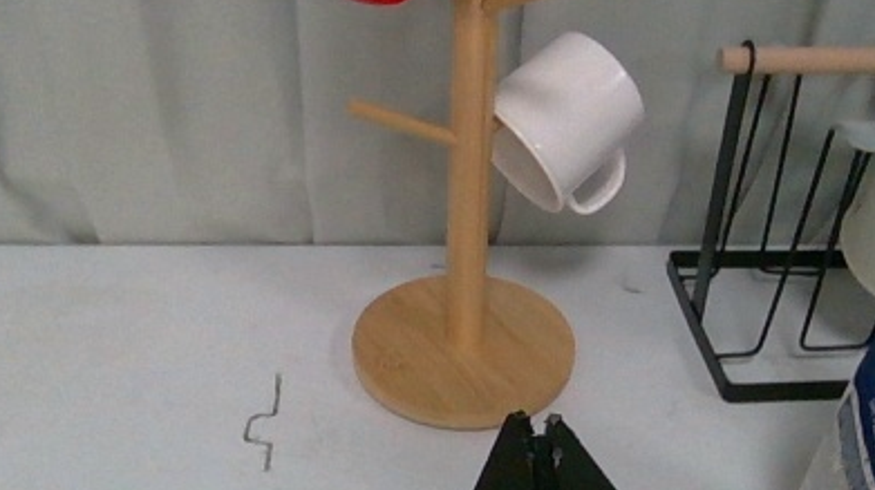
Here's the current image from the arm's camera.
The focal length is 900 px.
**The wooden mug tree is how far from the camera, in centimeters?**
Approximately 50 cm.

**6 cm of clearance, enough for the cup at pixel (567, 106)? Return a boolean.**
false

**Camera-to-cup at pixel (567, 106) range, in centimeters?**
The camera is 44 cm from the cup at pixel (567, 106).

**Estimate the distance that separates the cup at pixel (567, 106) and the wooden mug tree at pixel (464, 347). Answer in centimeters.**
The distance is about 15 cm.

